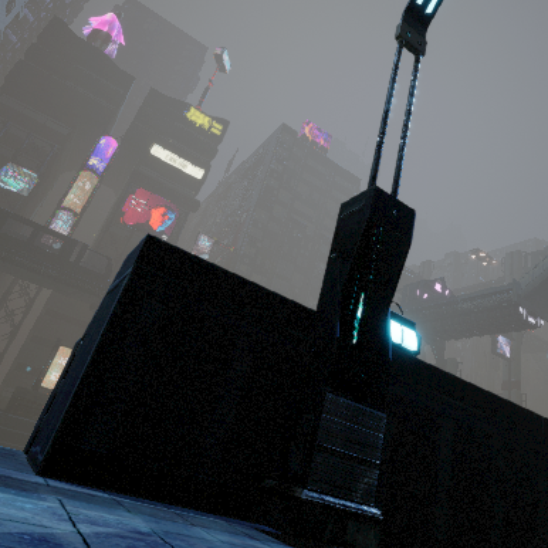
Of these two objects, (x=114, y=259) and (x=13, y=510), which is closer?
(x=13, y=510)

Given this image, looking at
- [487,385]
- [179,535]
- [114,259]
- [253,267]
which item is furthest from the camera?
[487,385]

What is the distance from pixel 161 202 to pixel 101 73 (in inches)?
784

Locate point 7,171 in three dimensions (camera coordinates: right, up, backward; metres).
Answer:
(-28.67, 11.60, -50.93)

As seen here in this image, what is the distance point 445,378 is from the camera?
569 cm

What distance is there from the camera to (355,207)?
4460 mm

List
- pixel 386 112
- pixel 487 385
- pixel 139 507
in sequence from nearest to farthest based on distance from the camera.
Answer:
pixel 139 507 < pixel 386 112 < pixel 487 385

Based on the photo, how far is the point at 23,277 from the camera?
4548 cm

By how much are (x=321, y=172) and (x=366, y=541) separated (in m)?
75.4

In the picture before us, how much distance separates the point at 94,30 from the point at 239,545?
73.8 m

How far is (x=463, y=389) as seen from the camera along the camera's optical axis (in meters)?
5.81

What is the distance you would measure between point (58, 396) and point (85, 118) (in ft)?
202

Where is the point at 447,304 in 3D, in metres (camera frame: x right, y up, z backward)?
(16.39, -2.60, -41.71)

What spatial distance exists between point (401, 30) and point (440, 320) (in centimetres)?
4107

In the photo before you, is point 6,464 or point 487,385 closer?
point 6,464

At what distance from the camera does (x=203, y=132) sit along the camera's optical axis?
6609 centimetres

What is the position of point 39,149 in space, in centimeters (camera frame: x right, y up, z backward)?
(-2657, 1459, -5298)

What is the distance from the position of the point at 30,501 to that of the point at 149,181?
60842 millimetres

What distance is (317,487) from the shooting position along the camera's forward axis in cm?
342

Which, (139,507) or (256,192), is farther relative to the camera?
(256,192)

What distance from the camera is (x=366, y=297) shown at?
14.5 ft

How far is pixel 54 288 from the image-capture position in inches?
1826

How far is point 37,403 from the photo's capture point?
4058 cm
